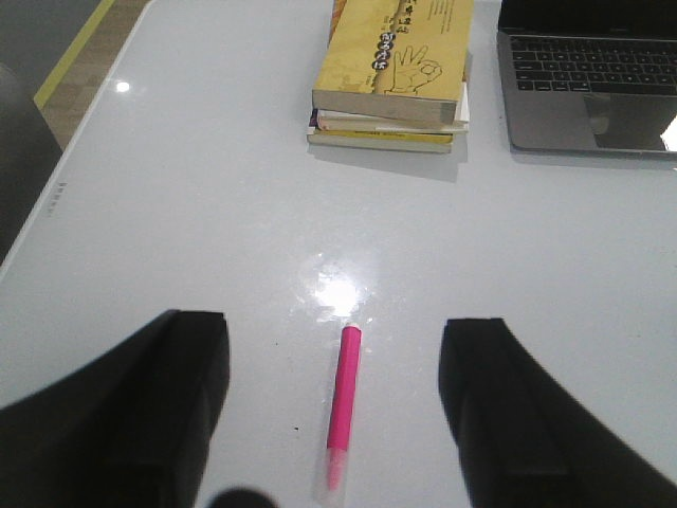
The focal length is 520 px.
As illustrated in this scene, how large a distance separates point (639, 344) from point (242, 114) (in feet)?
1.477

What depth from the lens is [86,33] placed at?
2.035 m

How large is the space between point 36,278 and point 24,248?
0.040m

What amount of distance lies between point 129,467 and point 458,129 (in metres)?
0.505

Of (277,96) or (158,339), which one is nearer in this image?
(158,339)

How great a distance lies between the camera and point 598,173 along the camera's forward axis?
52.5cm

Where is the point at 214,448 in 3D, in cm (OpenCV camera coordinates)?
(-9.1, 15.7, 37.8)

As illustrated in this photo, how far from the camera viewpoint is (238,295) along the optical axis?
45.3 centimetres

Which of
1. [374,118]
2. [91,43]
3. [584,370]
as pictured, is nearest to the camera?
[584,370]

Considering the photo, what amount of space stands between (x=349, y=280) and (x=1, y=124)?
1.579ft

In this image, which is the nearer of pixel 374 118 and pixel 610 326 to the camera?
pixel 610 326

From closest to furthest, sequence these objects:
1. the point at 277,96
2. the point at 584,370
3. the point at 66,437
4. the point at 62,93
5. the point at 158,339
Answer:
1. the point at 66,437
2. the point at 158,339
3. the point at 584,370
4. the point at 277,96
5. the point at 62,93

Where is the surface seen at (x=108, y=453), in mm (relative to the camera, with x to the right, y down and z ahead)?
(-34, 32, 76)

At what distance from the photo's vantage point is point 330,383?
1.329ft

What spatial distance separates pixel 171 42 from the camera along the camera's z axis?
677mm

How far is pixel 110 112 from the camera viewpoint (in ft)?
1.960

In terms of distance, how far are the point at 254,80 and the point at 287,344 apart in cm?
34.7

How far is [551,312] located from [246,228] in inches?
11.09

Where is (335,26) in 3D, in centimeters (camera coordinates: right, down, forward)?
(-0.4, -23.0, 58.9)

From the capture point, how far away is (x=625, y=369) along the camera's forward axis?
404 millimetres

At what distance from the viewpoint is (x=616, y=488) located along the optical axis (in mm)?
67

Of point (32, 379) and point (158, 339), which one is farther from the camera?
point (32, 379)

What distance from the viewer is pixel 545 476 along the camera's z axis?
0.232 feet
